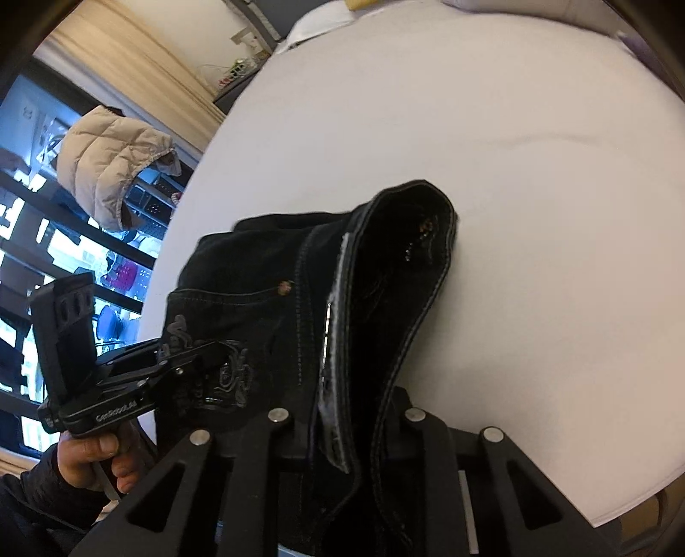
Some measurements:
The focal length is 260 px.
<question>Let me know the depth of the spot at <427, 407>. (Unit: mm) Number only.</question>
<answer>133</answer>
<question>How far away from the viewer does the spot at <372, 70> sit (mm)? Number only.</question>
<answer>319</answer>
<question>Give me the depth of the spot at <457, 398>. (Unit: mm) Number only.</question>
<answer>127</answer>
